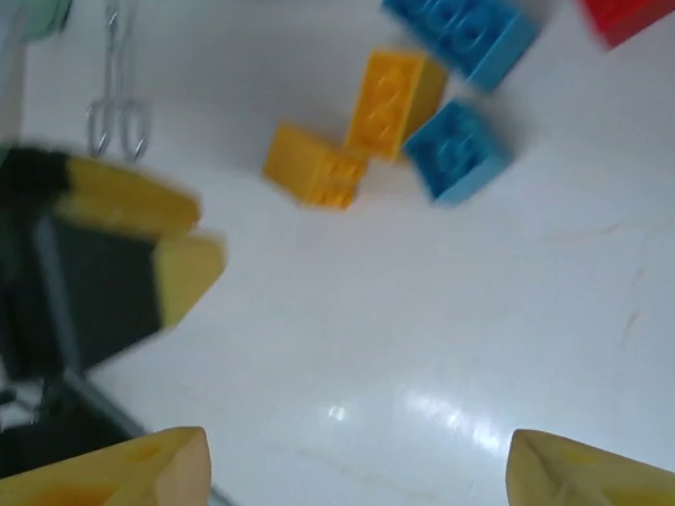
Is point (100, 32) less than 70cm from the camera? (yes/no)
Yes.

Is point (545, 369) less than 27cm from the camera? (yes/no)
Yes.

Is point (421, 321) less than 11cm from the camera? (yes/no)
No.

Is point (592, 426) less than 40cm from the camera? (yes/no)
Yes.

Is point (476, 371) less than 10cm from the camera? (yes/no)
No.

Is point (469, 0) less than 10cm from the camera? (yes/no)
No.

